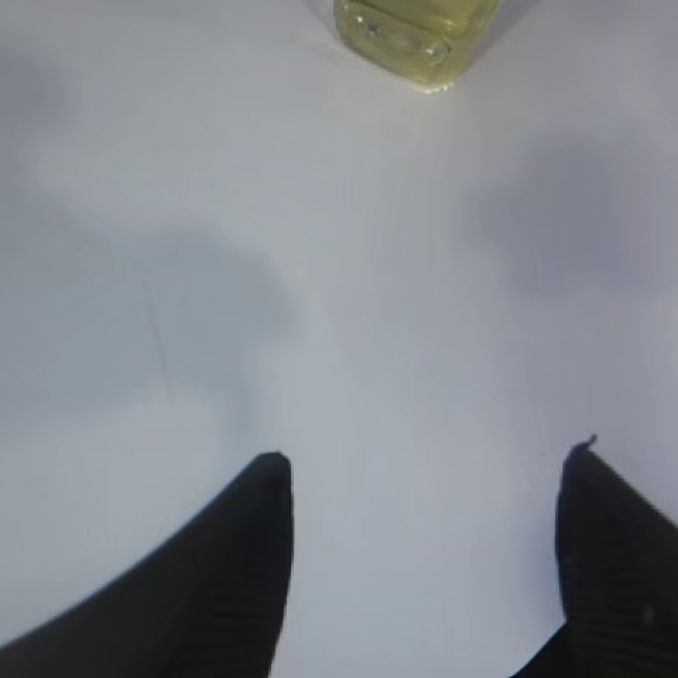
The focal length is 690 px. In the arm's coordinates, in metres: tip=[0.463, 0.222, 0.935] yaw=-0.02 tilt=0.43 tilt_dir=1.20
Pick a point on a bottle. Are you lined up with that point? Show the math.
Bottle: pixel (424, 41)
Spot straight below the gripper: (357, 407)
Error right in the picture ~ 0.022 m
Error up in the picture ~ 0.142 m
Picture right, in the arm's axes = (cos(yaw), sin(yaw)) = (cos(-0.02), sin(-0.02)) = (1.000, -0.020)
Picture up, in the arm's axes = (-sin(yaw), cos(yaw)) = (0.020, 1.000)
Move = error right * picture right + error up * picture up = 0.022 * (1.000, -0.020) + 0.142 * (0.020, 1.000) = (0.025, 0.142) m
Goal = tip + move = (0.463, 0.222) + (0.025, 0.142) = (0.488, 0.364) m
Distance to move = sqrt(0.025**2 + 0.142**2) = 0.144 m
Lined up (within 0.02 m)? 0.144 >= 0.02, so no
